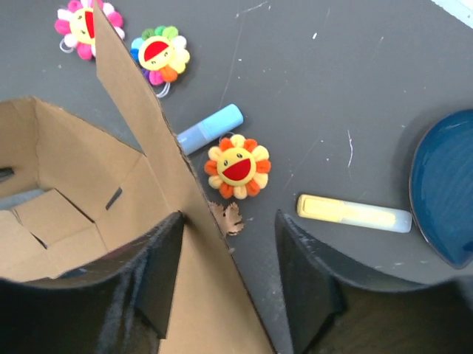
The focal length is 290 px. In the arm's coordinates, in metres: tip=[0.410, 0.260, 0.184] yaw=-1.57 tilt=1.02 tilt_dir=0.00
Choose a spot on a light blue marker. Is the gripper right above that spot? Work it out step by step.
Light blue marker: pixel (216, 125)
Where the gripper would land: (230, 220)
Gap right in the image ≈ -0.016 m
Gap up in the image ≈ 0.098 m
Image right, in the arm's axes = (cos(yaw), sin(yaw)) = (cos(-1.57), sin(-1.57)) = (0.001, -1.000)
Image up, in the arm's axes = (-sin(yaw), cos(yaw)) = (1.000, 0.001)
Move = gap right × image right + gap up × image up = -0.016 × (0.001, -1.000) + 0.098 × (1.000, 0.001) = (0.098, 0.016) m
New position = tip + move = (0.410, 0.260) + (0.098, 0.016) = (0.508, 0.276) m
Length of the move = √(0.098² + 0.016²) = 0.099 m
Lined up (within 0.02 m)? 0.099 ≥ 0.02, so no
